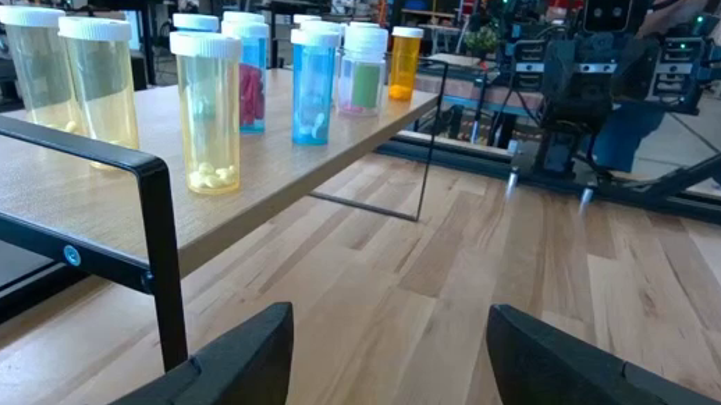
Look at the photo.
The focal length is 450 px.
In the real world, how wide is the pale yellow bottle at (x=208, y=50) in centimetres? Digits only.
2.2
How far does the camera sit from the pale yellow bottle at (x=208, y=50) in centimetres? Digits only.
16.4
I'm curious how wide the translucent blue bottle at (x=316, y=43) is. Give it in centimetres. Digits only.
2.2
